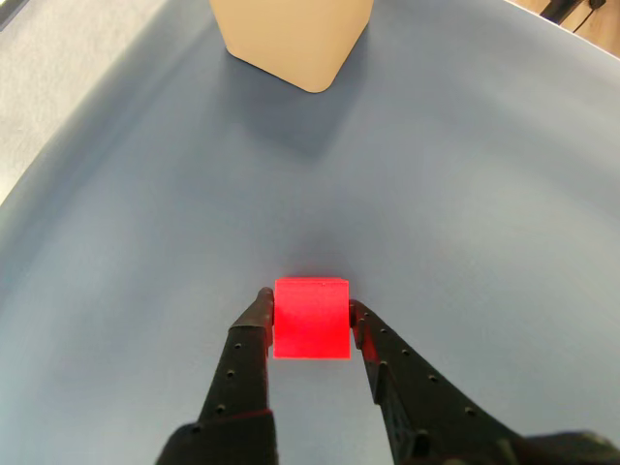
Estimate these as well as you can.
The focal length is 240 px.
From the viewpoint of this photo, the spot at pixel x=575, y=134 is 16.9 centimeters away.
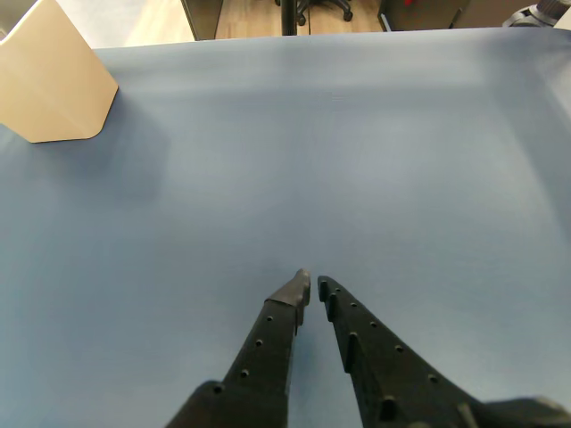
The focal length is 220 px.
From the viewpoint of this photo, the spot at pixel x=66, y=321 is 15.7 centimeters away.
